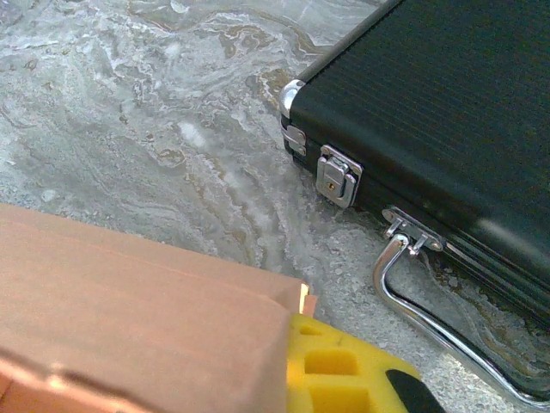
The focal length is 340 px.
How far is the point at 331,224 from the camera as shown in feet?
0.704

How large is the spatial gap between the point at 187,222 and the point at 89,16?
0.289 metres

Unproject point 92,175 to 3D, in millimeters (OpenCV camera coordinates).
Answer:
(-139, -23, 251)

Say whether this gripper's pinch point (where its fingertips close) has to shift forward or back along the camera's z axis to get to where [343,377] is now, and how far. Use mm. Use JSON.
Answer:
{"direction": "back", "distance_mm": 31}

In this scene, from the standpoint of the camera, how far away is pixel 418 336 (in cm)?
17.9

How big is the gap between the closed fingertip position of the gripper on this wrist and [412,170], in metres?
0.104

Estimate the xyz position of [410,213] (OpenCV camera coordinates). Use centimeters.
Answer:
(6.9, 0.4, 17.2)

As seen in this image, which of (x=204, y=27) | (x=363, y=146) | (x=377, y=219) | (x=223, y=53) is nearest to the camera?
(x=363, y=146)

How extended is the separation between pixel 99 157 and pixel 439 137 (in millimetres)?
238

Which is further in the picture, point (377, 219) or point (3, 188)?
point (3, 188)

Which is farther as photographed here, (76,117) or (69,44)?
(69,44)

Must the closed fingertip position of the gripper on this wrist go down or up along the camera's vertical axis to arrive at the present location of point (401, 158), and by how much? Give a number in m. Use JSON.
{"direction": "up", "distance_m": 0.058}

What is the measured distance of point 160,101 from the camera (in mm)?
283

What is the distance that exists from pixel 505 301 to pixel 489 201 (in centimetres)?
6.5

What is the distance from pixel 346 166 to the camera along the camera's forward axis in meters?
0.178

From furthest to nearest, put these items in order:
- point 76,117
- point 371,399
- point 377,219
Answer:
1. point 76,117
2. point 377,219
3. point 371,399

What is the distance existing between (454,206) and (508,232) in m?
0.023

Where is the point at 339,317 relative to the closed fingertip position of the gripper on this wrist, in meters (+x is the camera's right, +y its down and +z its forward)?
(0.035, 0.027, 0.094)

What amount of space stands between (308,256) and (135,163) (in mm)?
150

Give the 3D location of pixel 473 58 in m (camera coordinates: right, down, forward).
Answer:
(0.109, -0.082, 0.185)

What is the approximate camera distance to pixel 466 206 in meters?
0.147

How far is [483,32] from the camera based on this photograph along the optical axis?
194mm

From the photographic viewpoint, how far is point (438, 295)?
0.616 ft

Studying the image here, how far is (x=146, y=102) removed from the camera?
28.5 centimetres

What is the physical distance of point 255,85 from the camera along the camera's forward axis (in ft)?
0.927

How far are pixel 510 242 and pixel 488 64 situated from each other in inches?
4.05

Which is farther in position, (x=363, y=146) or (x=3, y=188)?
(x=3, y=188)
